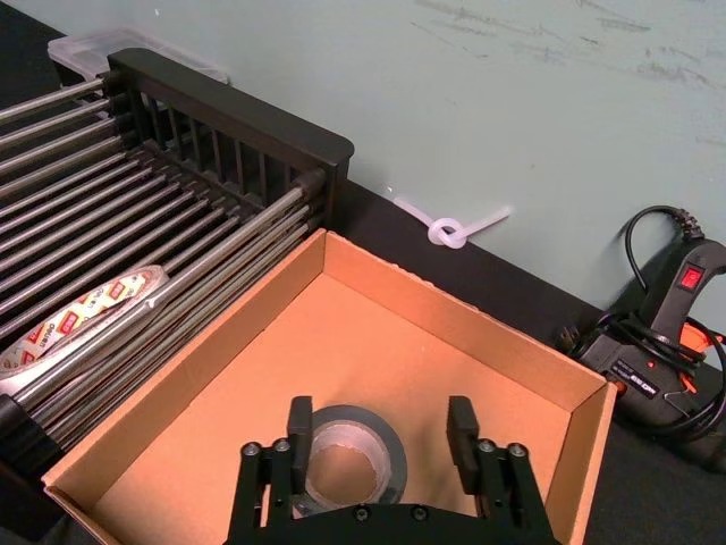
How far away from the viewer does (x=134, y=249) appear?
314 millimetres

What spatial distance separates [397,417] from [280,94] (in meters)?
0.292

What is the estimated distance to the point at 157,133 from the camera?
1.193 feet

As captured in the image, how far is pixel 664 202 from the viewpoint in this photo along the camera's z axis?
0.843ft

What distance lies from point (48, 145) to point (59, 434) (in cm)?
23.2

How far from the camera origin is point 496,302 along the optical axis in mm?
322

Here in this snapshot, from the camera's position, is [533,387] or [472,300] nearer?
[533,387]

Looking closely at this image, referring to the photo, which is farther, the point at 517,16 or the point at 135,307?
the point at 517,16

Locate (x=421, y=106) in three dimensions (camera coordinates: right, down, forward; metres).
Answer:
(0.039, -0.122, 0.314)

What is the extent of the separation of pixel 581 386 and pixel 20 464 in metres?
0.269

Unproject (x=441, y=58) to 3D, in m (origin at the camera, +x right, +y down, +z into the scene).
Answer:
(0.049, -0.142, 0.286)

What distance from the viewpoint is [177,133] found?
1.138ft

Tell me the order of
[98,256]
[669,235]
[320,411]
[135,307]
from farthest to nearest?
[98,256]
[669,235]
[320,411]
[135,307]

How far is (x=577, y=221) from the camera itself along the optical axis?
295 millimetres

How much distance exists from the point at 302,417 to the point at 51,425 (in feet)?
0.350

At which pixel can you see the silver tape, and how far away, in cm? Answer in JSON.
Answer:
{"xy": [346, 460], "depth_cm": 23.7}

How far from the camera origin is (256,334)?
278mm

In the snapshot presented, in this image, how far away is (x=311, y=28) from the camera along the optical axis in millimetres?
333
